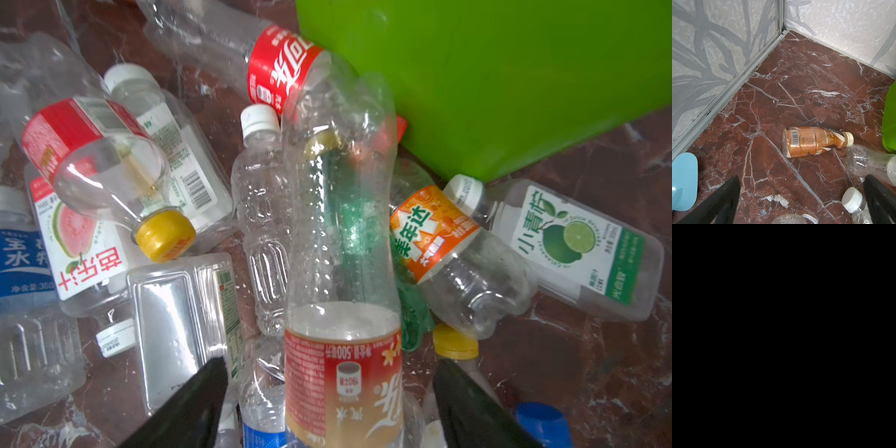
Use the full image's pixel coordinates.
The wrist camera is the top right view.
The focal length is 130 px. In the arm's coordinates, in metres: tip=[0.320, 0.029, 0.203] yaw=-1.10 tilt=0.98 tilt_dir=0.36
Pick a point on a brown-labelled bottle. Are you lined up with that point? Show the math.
Brown-labelled bottle: pixel (810, 141)
Spot straight below the gripper: (786, 185)
Error right in the image ~ 0.040 m
Error up in the image ~ 0.070 m
Image right, in the arm's axes = (cos(yaw), sin(yaw)) = (cos(-1.10), sin(-1.10)) = (0.454, -0.891)
Image up, in the arm's axes = (-sin(yaw), cos(yaw)) = (0.891, 0.454)
Move = error right * image right + error up * image up = 0.040 * (0.454, -0.891) + 0.070 * (0.891, 0.454) = (0.081, -0.004) m
Target = tip + move = (0.320, 0.029) + (0.081, -0.004) = (0.401, 0.025) m
Distance to move = sqrt(0.081**2 + (-0.004)**2) = 0.081 m
Lined up (within 0.02 m)? 0.081 >= 0.02, so no
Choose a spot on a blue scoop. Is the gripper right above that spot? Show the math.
Blue scoop: pixel (676, 182)
Spot straight below the gripper: (786, 185)
Error right in the image ~ -0.203 m
Error up in the image ~ 0.005 m
Image right, in the arm's axes = (cos(yaw), sin(yaw)) = (cos(-1.10), sin(-1.10)) = (0.454, -0.891)
Image up, in the arm's axes = (-sin(yaw), cos(yaw)) = (0.891, 0.454)
Move = error right * image right + error up * image up = -0.203 * (0.454, -0.891) + 0.005 * (0.891, 0.454) = (-0.088, 0.183) m
Target = tip + move = (0.320, 0.029) + (-0.088, 0.183) = (0.232, 0.212) m
Distance to move = sqrt((-0.088)**2 + 0.183**2) = 0.203 m
Lined up (within 0.02 m)? 0.203 >= 0.02, so no
